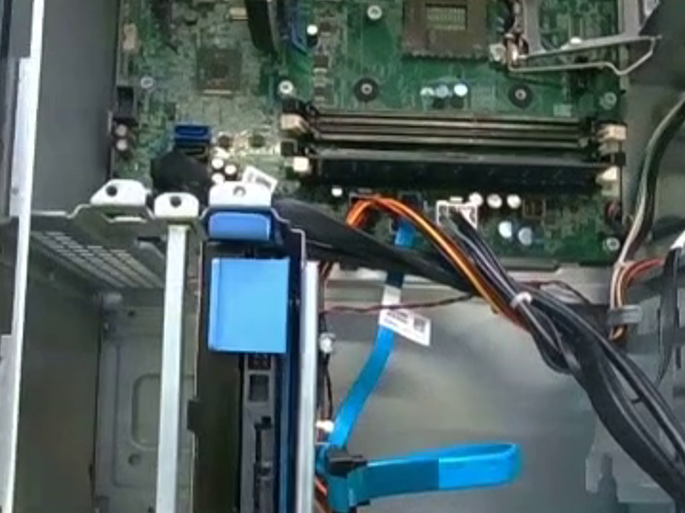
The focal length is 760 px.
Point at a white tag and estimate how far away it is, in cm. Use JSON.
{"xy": [399, 321], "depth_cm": 31.0}
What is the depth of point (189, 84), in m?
0.365
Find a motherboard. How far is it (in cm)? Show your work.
Position in the image: (413, 35)
Edges: (120, 30), (620, 67)
Apparent size = sqrt((620 - 120)^2 + (67 - 30)^2) = 501 px
True size: about 24.0 cm
Depth = focal length * true size / apparent size = 760 * 24.0 / 501 = 36.4 cm
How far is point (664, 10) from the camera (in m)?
0.342
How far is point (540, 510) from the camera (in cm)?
36.9
